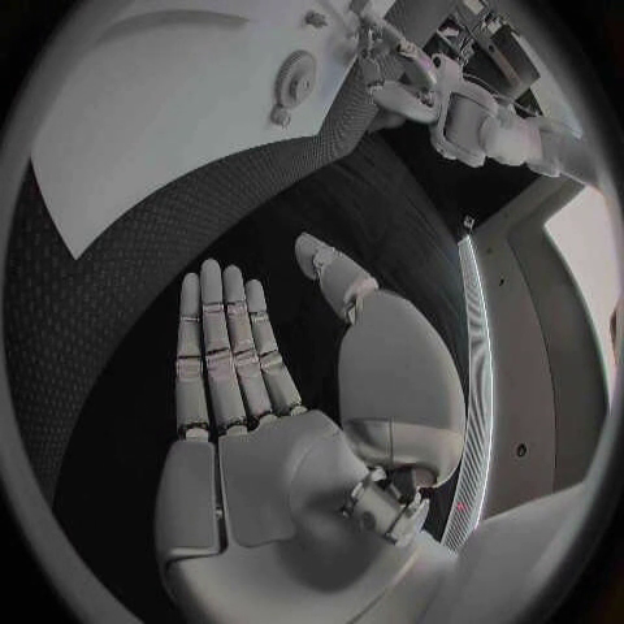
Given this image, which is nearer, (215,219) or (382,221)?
(215,219)

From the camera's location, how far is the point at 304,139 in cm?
26.8

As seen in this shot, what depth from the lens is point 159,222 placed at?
12.8 centimetres

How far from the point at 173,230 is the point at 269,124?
15.4 cm

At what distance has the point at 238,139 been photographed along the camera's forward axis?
0.148 m

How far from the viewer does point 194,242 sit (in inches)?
8.03

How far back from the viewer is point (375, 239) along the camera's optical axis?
112.3cm

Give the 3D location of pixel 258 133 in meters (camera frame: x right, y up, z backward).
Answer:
(-0.059, 0.172, -0.164)

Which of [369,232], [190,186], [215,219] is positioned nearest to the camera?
[190,186]

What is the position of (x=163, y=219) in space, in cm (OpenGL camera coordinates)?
(-14.4, 7.4, -13.1)

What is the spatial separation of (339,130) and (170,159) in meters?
0.424

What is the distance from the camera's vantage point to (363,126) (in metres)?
0.463

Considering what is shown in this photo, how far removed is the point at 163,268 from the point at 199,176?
102 mm

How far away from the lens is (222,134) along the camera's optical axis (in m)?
0.126

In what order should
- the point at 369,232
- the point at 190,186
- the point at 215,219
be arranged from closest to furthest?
the point at 190,186 → the point at 215,219 → the point at 369,232

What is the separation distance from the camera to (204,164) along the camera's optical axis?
134 mm

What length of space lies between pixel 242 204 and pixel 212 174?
10.0 centimetres

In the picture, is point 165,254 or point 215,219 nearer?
point 165,254

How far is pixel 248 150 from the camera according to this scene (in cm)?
17.6

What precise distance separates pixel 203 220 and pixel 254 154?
0.317ft

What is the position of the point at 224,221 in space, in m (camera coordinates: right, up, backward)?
(-0.128, 0.112, -0.239)

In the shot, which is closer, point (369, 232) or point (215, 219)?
point (215, 219)

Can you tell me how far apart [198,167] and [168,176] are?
34mm
